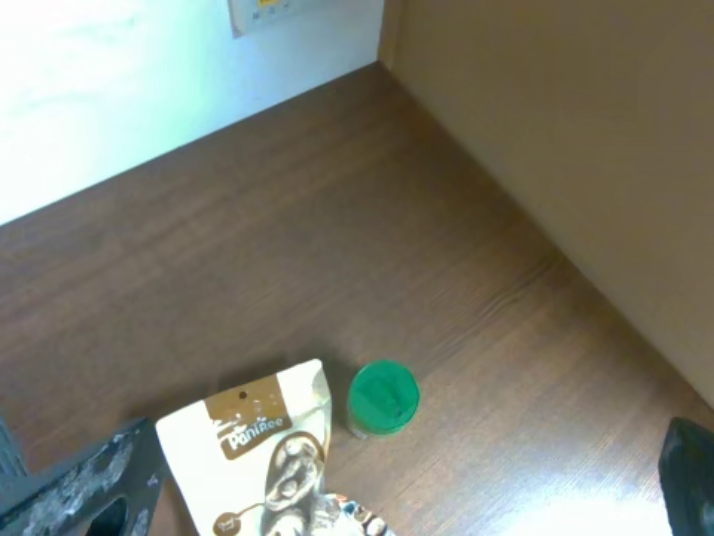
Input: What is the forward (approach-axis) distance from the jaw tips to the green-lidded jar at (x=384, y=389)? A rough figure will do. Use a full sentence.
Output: In the gripper's forward direction, the gap from the tips to the green-lidded jar at (x=384, y=389) measures 29 cm.
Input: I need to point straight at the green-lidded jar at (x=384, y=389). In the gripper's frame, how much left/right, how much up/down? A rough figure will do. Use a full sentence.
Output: The sideways and vertical offset from the gripper's axis to the green-lidded jar at (x=384, y=389) is 3 cm to the left and 22 cm down.
